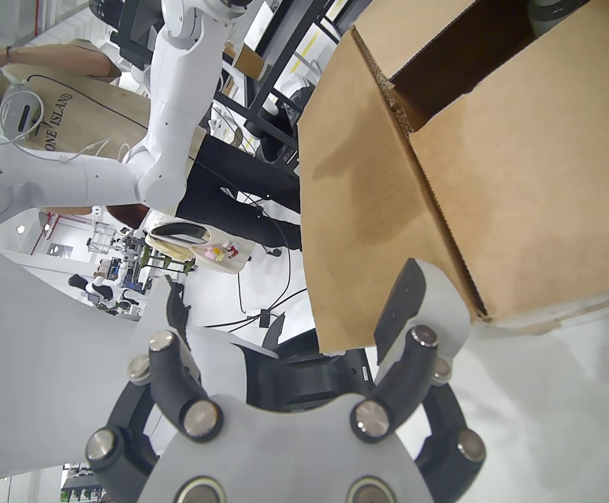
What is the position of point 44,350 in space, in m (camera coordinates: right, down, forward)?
(-0.295, 0.109, 0.252)

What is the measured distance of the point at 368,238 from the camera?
0.16 m

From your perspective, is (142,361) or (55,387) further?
(55,387)

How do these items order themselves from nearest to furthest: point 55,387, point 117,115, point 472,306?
point 472,306 < point 55,387 < point 117,115

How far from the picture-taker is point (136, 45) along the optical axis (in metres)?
0.48

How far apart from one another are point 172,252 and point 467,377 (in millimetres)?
1538

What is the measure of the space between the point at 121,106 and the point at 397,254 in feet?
3.00

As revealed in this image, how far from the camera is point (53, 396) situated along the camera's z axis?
25.2 centimetres

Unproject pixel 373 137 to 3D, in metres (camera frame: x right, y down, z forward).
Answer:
(0.056, -0.087, 0.165)

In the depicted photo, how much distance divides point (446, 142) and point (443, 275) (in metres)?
0.08

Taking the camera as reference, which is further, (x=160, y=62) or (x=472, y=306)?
(x=160, y=62)

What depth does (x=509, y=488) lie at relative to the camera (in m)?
0.17

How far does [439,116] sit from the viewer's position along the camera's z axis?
0.400 ft

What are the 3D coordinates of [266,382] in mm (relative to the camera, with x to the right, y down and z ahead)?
(-71, 287, 523)

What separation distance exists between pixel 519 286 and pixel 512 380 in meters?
0.18

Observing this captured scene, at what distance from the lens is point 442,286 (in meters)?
0.08

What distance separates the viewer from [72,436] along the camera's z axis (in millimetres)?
262

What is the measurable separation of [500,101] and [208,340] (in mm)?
497

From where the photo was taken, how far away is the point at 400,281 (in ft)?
0.32

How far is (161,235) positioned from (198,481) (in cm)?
136.4

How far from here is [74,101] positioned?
57.9 centimetres

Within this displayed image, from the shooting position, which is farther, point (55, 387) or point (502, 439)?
point (55, 387)

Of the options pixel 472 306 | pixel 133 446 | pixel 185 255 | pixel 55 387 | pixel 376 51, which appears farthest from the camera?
pixel 185 255
